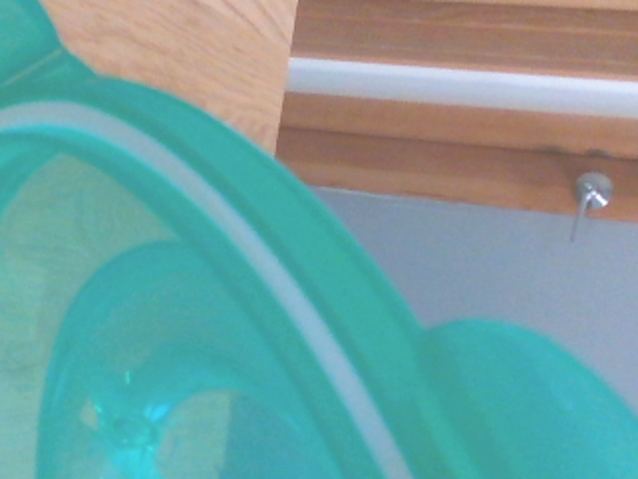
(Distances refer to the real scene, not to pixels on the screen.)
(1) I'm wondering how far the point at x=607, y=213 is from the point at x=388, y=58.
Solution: 51.5 cm
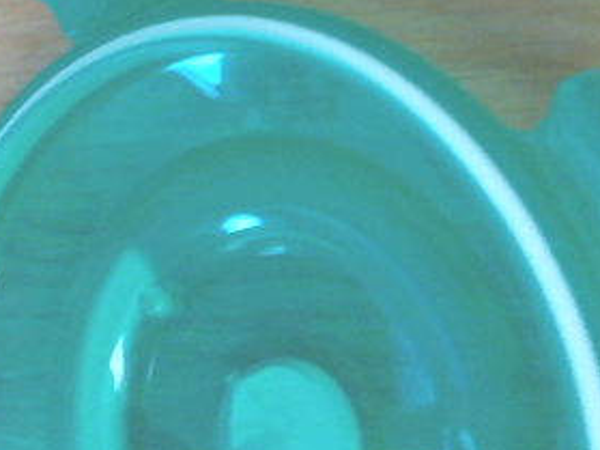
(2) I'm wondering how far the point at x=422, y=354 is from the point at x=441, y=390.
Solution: 0.6 cm
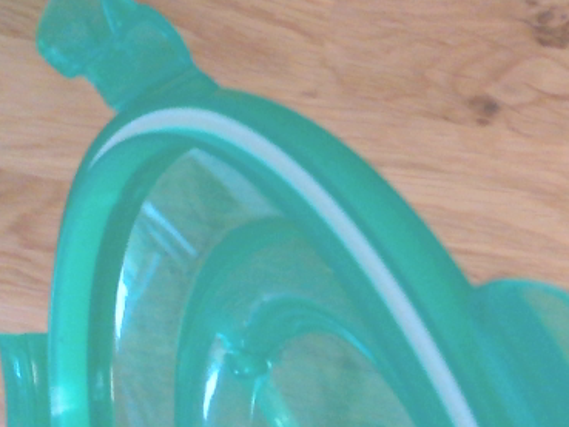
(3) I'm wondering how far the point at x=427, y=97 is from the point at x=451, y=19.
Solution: 2.9 cm
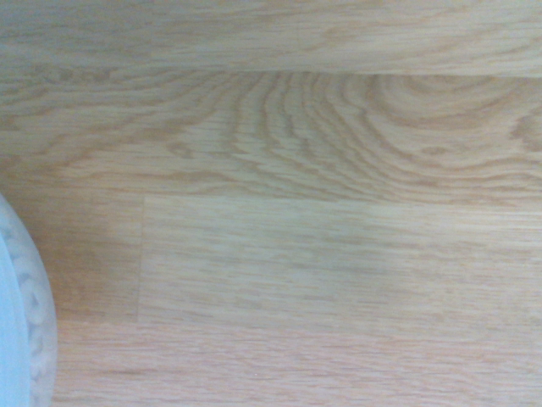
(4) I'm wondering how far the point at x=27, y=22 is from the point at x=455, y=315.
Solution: 20.2 cm
